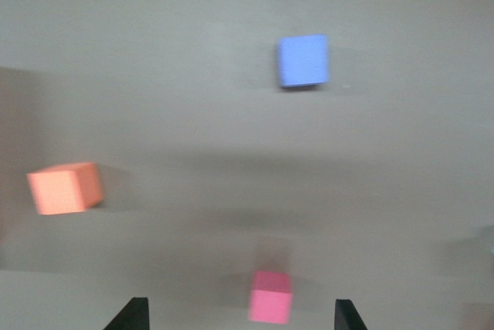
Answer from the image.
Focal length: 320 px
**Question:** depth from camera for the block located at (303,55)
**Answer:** About 40.6 centimetres from the camera.

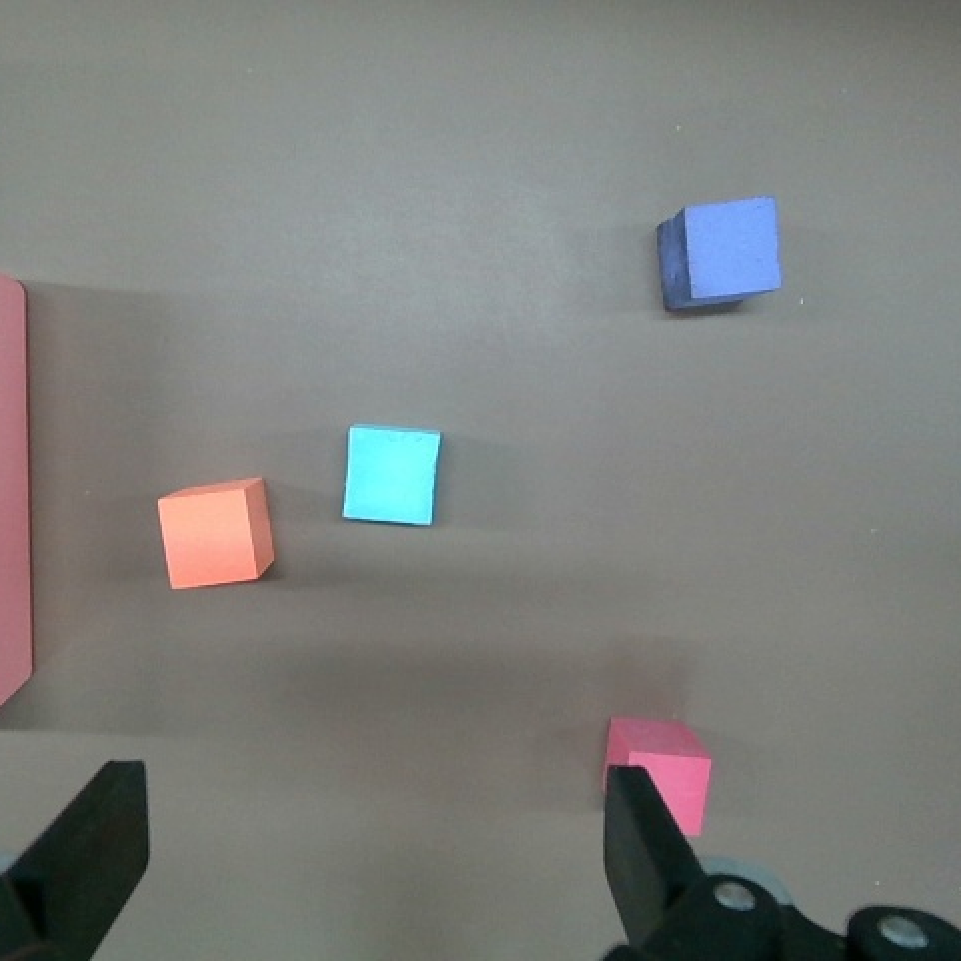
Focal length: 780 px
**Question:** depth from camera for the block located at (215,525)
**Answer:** About 51.2 centimetres from the camera.

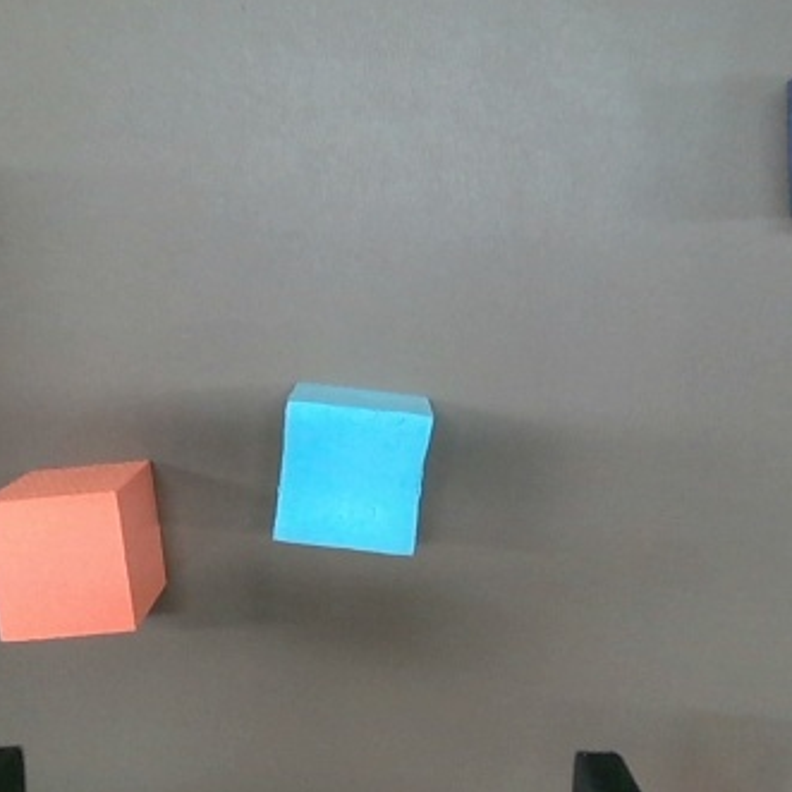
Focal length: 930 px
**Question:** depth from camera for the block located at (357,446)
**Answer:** About 37.7 centimetres from the camera.

